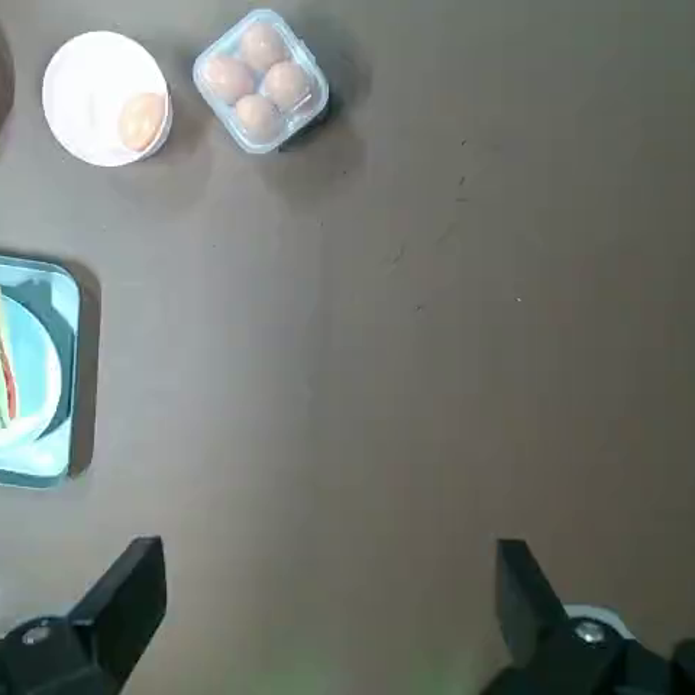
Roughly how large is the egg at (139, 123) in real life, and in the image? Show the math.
True span ≈ 5.8 cm
Edge pixels: (132, 150), (148, 91)
Span in pixels = √((148 − 132)² + (150 − 91)²) = 61 px
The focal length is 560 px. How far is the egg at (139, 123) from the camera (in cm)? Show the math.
Distance = focal length × true span / span in pixels = 560 × 5.8 / 61 = 53.2 cm
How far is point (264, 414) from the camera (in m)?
0.612
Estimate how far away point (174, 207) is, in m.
0.577
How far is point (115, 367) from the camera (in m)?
0.605
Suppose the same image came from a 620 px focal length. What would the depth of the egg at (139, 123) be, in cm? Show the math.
Distance = focal length × true span / span in pixels = 620 × 5.8 / 61 = 59.0 cm
